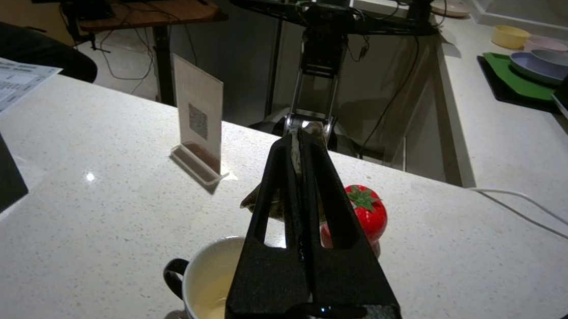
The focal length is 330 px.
In this image, which is closer: the surface at (26,156) or the surface at (442,104)? Answer in a sentence.
The surface at (26,156) sits closer.
Could you tell me how far apart the surface at (17,217) and the surface at (247,77) really are? Roughly is fine. Tell me briefly.
approx 136 cm
Is the surface at (527,219) or is the surface at (17,217) the farther one from the camera? Answer in a sentence.
The surface at (527,219) lies farther out.
Not the pixel distance, the real one: how far is the surface at (527,219) from the surface at (26,156)? Roughly is fine. Tell me briefly.
roughly 76 cm
Is it the case that the surface at (247,77) lies farther from the camera than the surface at (448,13)?
yes
How far is the surface at (261,147) away from the surface at (442,104)? Roughly is fine. Tell me briefly.
~63 cm
How much distance separates the camera from the surface at (261,147)? Roughly is fine. Answer in a sentence.
The depth is 56 cm.
